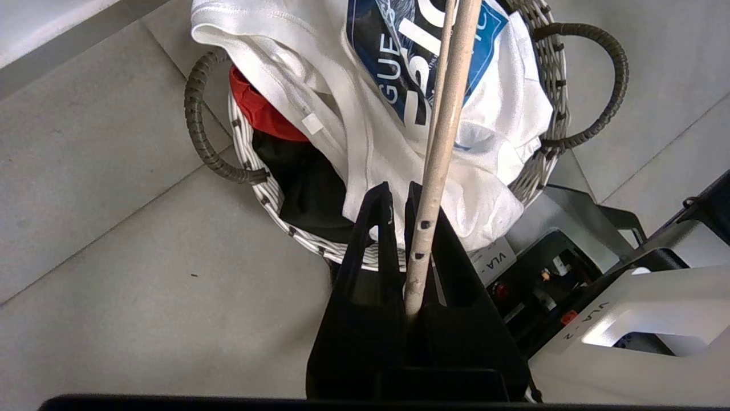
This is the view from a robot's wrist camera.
camera depth of the red cloth (cm): 37
black garment pixel: column 308, row 182
